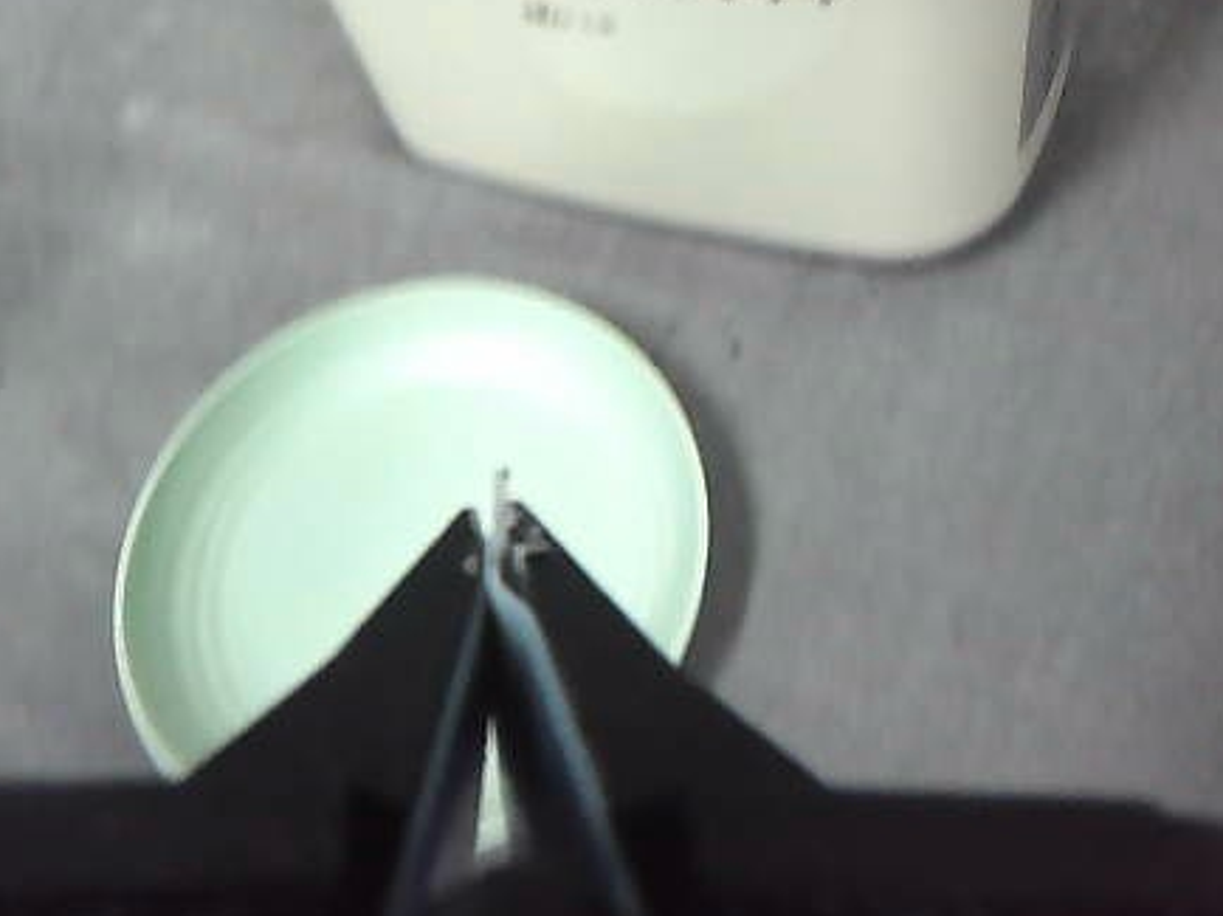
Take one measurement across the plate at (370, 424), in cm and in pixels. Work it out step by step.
Physical span ≈ 19.8 cm
Opposite edges: (120, 570), (690, 435)
Span in pixels = √((690 - 120)² + (570 - 435)²) = 586 px
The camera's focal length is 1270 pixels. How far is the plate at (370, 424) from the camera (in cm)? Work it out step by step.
Distance = focal length · physical span / span in pixels = 1270 · 19.8 / 586 = 42.9 cm
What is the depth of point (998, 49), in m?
0.361
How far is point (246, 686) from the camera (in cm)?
41.4
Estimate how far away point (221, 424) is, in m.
0.459
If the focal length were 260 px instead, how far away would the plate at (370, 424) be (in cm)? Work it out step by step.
Distance = focal length · physical span / span in pixels = 260 · 19.8 / 586 = 8.8 cm
